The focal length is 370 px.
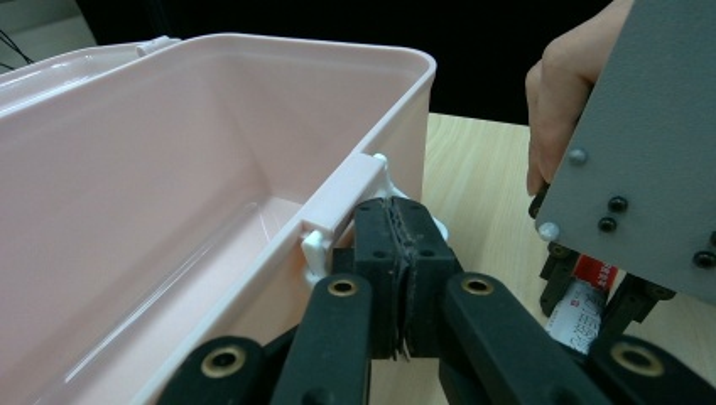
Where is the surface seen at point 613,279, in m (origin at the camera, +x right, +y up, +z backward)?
(0.140, -0.042, -0.200)

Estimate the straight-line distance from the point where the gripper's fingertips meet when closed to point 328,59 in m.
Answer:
0.13

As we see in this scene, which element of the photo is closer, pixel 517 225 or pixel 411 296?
pixel 411 296

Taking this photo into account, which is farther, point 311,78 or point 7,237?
point 311,78

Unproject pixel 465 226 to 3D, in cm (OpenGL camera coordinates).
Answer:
(7.8, -1.8, -26.6)

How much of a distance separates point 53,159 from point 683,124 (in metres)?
0.23

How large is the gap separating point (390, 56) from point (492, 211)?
14.8 centimetres

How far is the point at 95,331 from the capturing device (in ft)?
0.68

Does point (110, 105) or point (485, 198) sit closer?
point (110, 105)

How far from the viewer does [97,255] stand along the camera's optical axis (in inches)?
7.87

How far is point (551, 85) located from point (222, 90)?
0.650ft

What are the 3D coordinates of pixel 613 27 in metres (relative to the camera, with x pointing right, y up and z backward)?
(0.079, 0.054, -0.113)

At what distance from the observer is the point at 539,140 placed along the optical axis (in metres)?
0.14

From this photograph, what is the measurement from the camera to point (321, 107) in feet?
0.74

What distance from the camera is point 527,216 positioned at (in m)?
0.27

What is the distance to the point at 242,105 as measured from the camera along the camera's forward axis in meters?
0.25

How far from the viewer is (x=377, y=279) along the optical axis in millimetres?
75

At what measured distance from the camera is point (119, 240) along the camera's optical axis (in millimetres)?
209

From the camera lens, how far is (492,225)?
0.871 feet

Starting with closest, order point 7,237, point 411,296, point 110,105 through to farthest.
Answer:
point 411,296 < point 7,237 < point 110,105

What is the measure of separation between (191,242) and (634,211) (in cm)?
25.1

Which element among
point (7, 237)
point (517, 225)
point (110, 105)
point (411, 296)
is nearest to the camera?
point (411, 296)

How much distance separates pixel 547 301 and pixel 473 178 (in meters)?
0.13

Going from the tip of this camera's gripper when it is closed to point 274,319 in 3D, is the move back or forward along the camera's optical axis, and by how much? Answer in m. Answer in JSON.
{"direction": "back", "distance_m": 0.029}

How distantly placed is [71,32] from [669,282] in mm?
1721

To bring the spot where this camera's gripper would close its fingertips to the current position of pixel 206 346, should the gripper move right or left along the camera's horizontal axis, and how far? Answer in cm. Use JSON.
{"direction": "left", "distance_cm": 3.3}

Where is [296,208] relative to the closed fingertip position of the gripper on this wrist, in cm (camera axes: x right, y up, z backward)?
(-5.9, 0.3, -17.8)
